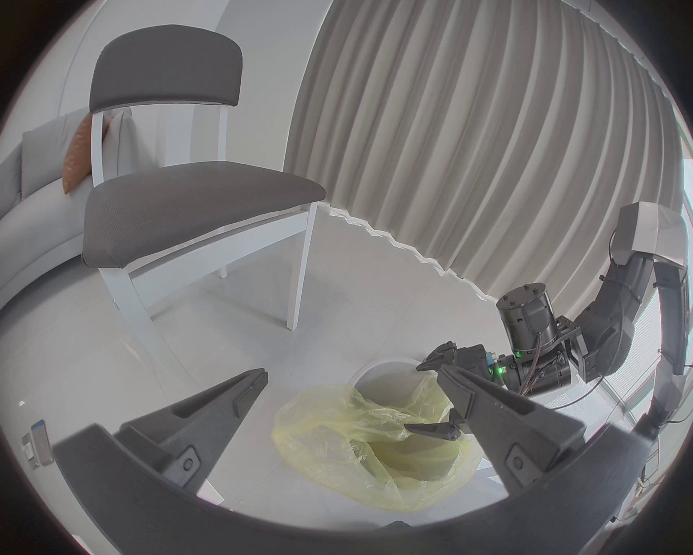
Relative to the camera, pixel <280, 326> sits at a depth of 59 centimeters.
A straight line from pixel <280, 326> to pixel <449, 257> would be 119 centimeters long.
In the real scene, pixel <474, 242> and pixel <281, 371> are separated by 135 centimeters, point to point.
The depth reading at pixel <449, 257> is 123 centimeters.
